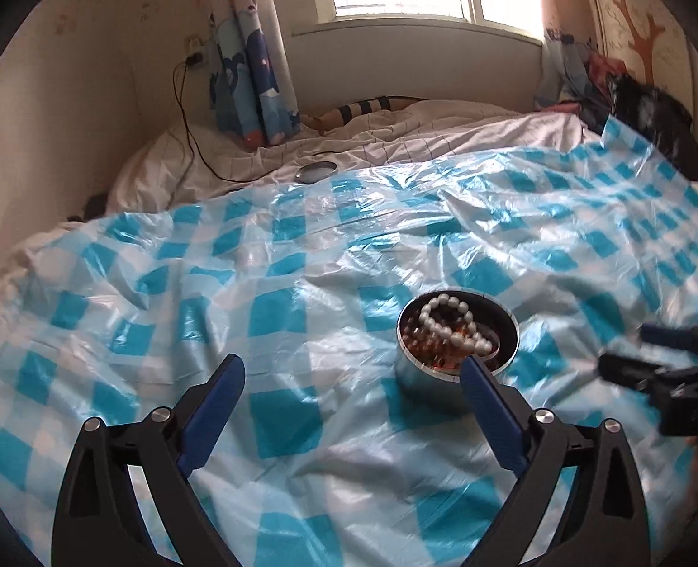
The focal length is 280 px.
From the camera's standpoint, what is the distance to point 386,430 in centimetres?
18.0

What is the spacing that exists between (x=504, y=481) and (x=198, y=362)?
0.884 ft

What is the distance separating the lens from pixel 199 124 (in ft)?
2.082

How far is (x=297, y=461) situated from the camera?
178mm

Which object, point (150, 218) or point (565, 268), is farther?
point (150, 218)

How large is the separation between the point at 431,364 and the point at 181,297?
27.6 centimetres

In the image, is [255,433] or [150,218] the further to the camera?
[150,218]

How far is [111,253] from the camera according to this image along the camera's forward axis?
12.26 inches

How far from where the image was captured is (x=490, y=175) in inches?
17.56

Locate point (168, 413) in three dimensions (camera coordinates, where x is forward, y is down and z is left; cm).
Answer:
(6.7, 4.1, 5.6)

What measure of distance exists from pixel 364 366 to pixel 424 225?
230 millimetres

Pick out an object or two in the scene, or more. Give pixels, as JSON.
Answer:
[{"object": "cable", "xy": [189, 135]}, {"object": "checked sheet", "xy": [284, 266]}]

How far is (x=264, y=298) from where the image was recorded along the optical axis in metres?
0.277

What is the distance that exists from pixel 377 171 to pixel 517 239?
33.8cm

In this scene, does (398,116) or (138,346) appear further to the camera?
(398,116)

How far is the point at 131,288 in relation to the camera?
31.2cm

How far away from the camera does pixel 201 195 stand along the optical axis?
0.592 meters

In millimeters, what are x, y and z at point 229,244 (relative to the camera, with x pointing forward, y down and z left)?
(431, -65, 199)
